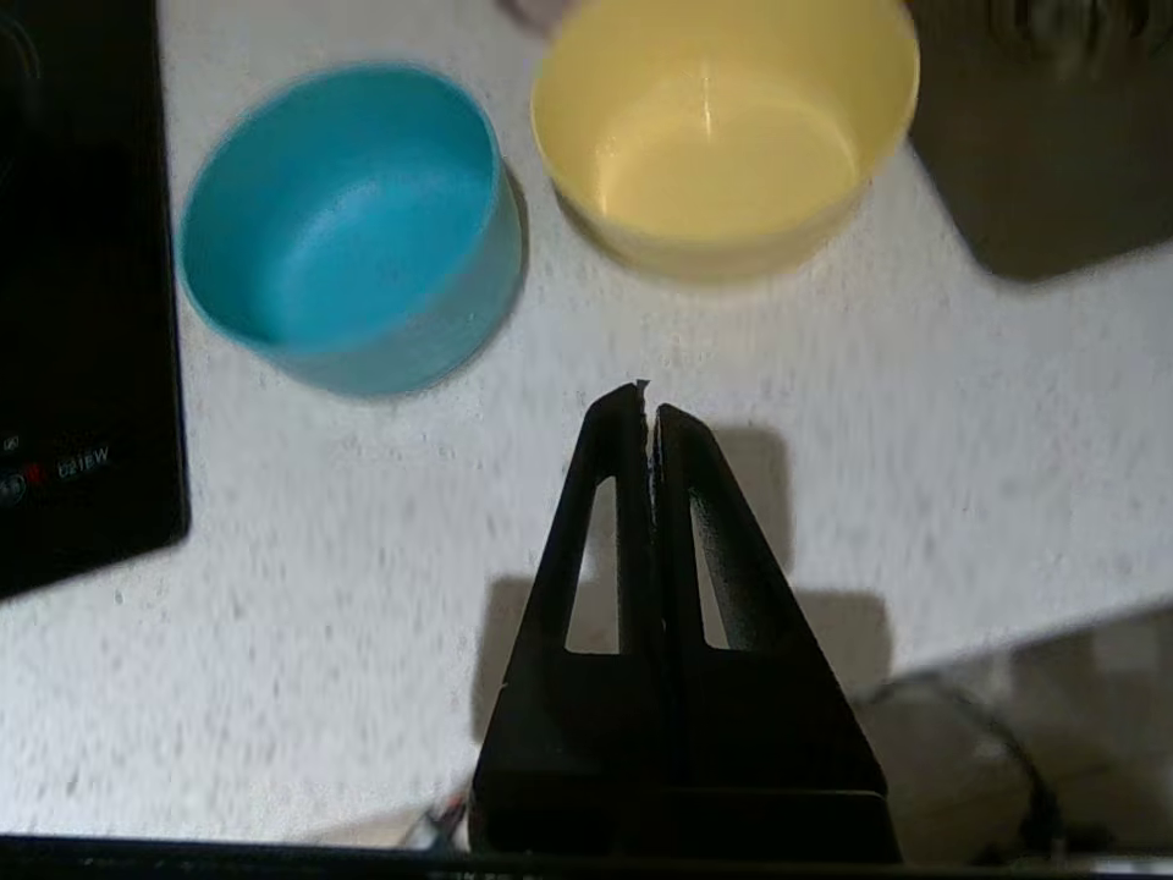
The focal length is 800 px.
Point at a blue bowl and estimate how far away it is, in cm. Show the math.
Location: (356, 227)
Opposite edges: (224, 139), (510, 313)
Size in the image = √((510 − 224)² + (313 − 139)²) = 335 px
Real size ≈ 12.4 cm
Depth = focal length × real size ÷ size in the image = 800 × 12.4 ÷ 335 = 29.6 cm
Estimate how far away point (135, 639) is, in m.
0.272
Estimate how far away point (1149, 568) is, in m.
0.218
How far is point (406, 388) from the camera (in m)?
0.276
